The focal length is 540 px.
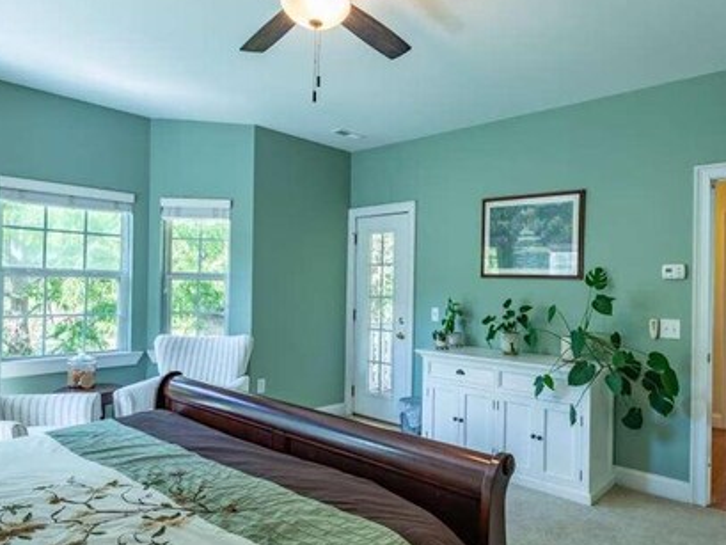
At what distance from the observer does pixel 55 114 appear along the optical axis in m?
4.23

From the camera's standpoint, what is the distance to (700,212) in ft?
10.4

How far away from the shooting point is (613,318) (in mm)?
3544

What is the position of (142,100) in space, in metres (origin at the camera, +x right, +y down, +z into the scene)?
(-1.62, -1.28, 4.21)

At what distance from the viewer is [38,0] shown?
2.77 m

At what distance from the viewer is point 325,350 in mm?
5203

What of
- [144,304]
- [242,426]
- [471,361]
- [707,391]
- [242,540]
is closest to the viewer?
[242,540]

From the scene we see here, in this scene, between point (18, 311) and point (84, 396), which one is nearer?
point (84, 396)

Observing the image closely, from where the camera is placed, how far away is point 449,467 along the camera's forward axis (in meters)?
1.60

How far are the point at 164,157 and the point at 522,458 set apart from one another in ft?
12.2

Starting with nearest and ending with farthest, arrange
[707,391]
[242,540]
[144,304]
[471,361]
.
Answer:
[242,540]
[707,391]
[471,361]
[144,304]

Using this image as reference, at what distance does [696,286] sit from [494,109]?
1914 millimetres

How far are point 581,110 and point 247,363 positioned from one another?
3135 millimetres

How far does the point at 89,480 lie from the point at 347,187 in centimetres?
405

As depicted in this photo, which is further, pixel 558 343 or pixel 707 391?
pixel 558 343

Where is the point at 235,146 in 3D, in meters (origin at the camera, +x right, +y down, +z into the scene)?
(-1.06, -1.06, 4.68)

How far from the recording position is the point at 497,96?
148 inches

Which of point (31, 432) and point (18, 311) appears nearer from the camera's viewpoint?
point (31, 432)

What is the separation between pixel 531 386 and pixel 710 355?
1115 millimetres

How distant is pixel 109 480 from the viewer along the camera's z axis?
1700mm

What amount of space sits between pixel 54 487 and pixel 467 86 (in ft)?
10.3

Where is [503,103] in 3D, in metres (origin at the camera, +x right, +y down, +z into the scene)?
(1.04, -1.24, 3.89)

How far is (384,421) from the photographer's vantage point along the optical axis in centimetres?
504
